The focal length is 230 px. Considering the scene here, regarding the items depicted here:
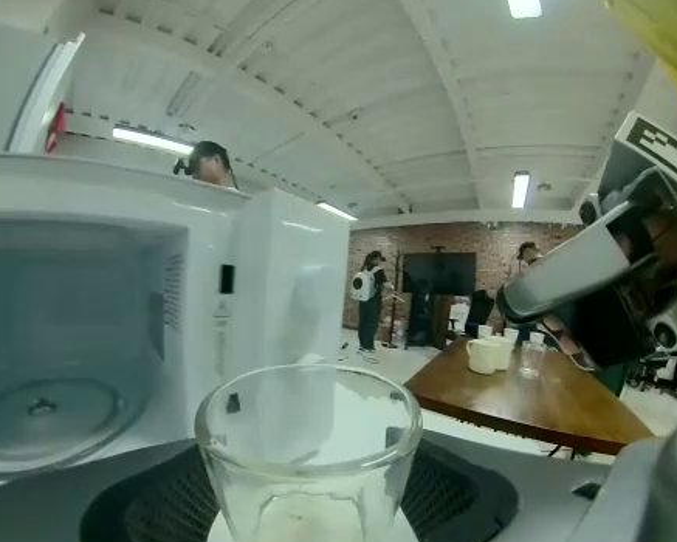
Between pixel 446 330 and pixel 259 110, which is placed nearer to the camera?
pixel 259 110

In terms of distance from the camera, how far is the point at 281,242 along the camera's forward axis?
0.527 ft

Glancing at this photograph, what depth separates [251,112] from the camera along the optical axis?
2.41 meters

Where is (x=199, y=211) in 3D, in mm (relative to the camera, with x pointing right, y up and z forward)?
(-95, 45, 147)

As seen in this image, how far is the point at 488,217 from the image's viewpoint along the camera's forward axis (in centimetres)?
414.3

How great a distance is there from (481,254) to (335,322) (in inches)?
185.43

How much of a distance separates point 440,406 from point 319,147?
11.396ft

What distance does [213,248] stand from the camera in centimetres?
15.4

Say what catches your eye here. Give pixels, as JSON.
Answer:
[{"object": "glass cup", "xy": [309, 469]}]

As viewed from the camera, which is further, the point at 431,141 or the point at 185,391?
the point at 431,141

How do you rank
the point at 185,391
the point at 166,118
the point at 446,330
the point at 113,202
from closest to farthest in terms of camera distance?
the point at 113,202 < the point at 185,391 < the point at 166,118 < the point at 446,330

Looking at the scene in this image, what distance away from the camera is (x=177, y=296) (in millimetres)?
151

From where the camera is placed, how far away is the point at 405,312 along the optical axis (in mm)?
4274

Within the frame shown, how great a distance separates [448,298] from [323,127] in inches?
128.70

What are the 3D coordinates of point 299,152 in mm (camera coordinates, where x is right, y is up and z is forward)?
(-532, 1757, 3331)

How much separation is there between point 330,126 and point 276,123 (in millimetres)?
646

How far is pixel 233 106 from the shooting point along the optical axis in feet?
7.41

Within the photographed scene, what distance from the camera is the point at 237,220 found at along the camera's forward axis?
0.17 metres
